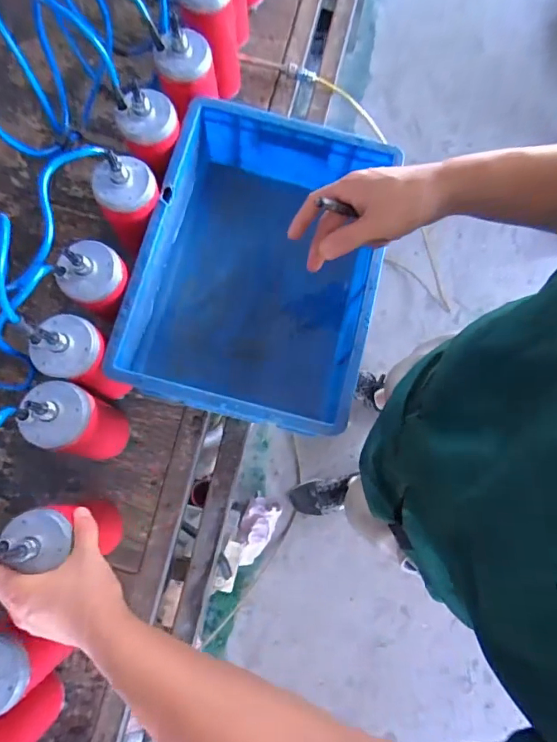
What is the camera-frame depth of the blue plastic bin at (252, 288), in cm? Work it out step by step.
Edges: (301, 120), (221, 415)
Real size across the line of sight ≈ 43.3 cm
Apparent size = √((301 - 221)² + (415 - 120)²) = 306 px
Focal length ≈ 440 px
Distance from the camera = focal length · real size / apparent size = 440 · 43.3 / 306 = 62.3 cm
